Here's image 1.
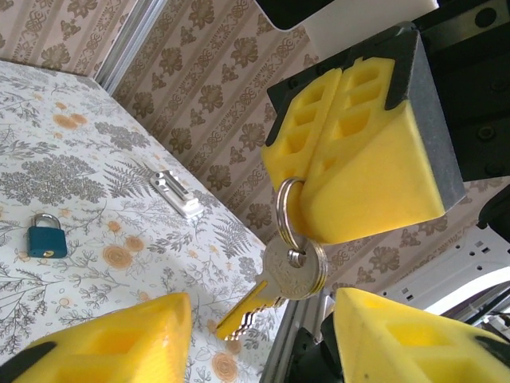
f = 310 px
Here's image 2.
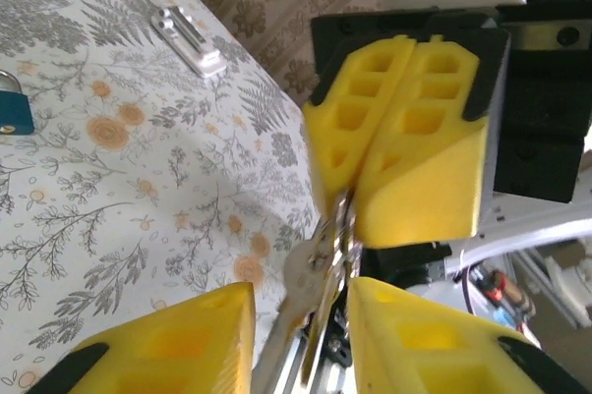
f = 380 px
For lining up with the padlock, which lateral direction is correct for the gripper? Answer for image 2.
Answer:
left
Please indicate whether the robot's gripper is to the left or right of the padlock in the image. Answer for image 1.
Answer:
right
